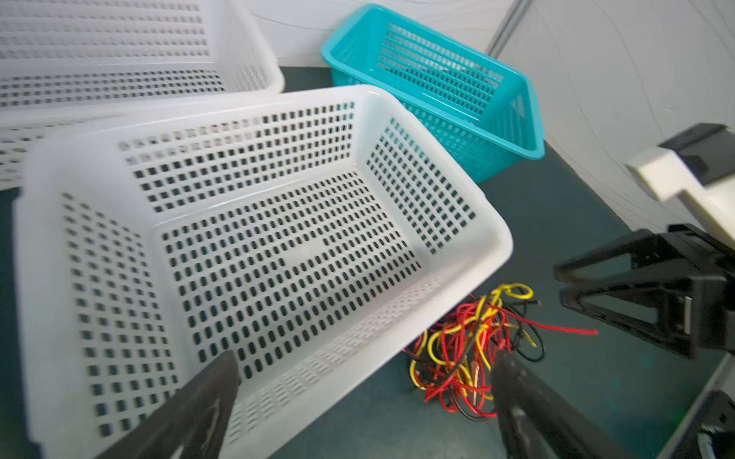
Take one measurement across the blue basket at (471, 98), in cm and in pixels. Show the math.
Real size ≈ 36.1 cm
Edge pixels: (345, 22), (541, 157)
Apparent size = √((541 - 345)² + (157 - 22)²) = 238 px
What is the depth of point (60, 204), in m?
0.176
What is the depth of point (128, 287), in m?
0.204
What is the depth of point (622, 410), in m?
0.310
